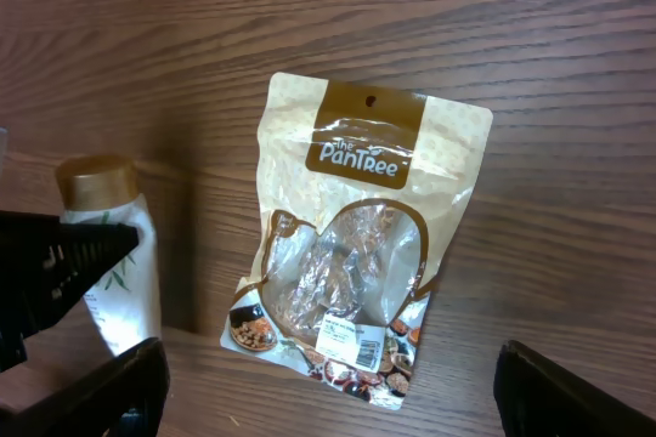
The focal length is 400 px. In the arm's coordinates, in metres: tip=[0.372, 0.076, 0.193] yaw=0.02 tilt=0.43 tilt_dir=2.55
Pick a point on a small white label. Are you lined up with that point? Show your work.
Small white label: at (350, 344)
Going straight down, the gripper lands at: (430, 220)
Offset right in the image ~ -0.051 m
Offset up in the image ~ -0.094 m
Image right, in the arm's axes = (cos(yaw), sin(yaw)) = (cos(0.02), sin(0.02)) = (1.000, 0.020)
Image up, in the arm's axes = (-sin(yaw), cos(yaw)) = (-0.020, 1.000)
Move = offset right * image right + offset up * image up = -0.051 * (1.000, 0.020) + (-0.094) * (-0.020, 1.000) = (-0.049, -0.095) m
Goal = tip + move = (0.372, 0.076) + (-0.049, -0.095) = (0.323, -0.019) m
Distance to move = sqrt((-0.049)**2 + (-0.095)**2) = 0.107 m
Lined up (within 0.02 m)? 0.107 >= 0.02, so no
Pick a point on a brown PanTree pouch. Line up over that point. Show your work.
Brown PanTree pouch: at (372, 151)
Going straight down, the gripper lands at: (430, 220)
Offset right in the image ~ -0.039 m
Offset up in the image ~ 0.047 m
Image right, in the arm's axes = (cos(yaw), sin(yaw)) = (cos(0.02), sin(0.02)) = (1.000, 0.020)
Image up, in the arm's axes = (-sin(yaw), cos(yaw)) = (-0.020, 1.000)
Move = offset right * image right + offset up * image up = -0.039 * (1.000, 0.020) + 0.047 * (-0.020, 1.000) = (-0.040, 0.046) m
Goal = tip + move = (0.372, 0.076) + (-0.040, 0.046) = (0.332, 0.122) m
Distance to move = sqrt((-0.040)**2 + 0.046**2) = 0.061 m
Lined up already (within 0.02 m)? 0.061 >= 0.02, so no
